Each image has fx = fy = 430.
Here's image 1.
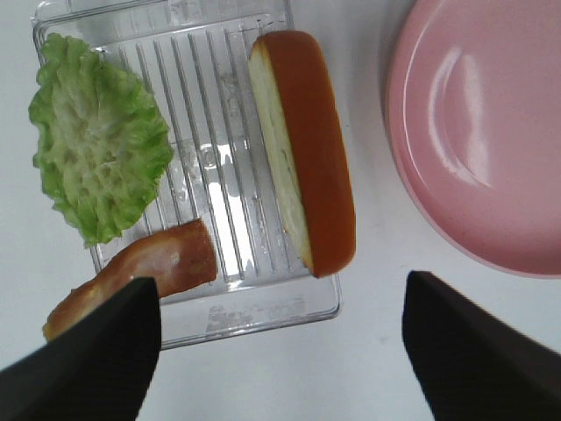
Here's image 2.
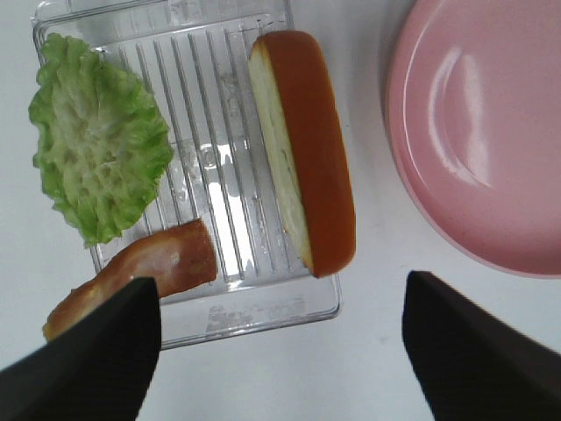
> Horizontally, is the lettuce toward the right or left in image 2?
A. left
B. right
A
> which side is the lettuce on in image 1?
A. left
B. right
A
